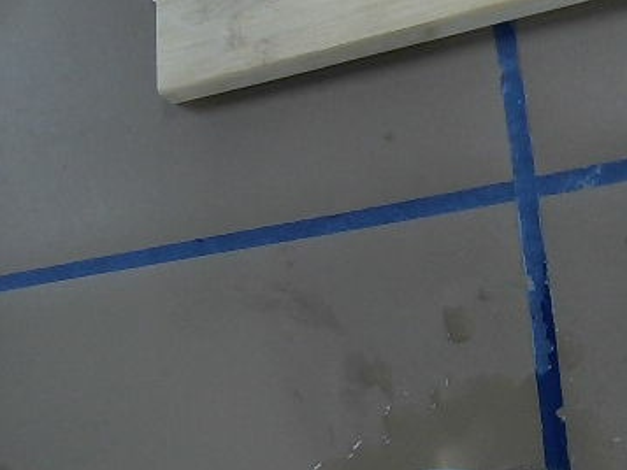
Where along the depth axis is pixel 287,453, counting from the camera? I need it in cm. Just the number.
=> 39.6
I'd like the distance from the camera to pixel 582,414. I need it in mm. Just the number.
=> 345
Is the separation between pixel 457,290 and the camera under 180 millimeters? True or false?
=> false
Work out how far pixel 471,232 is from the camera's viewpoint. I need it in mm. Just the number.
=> 383
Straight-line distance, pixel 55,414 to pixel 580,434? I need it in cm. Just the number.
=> 28.8
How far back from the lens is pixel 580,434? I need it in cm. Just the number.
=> 34.3
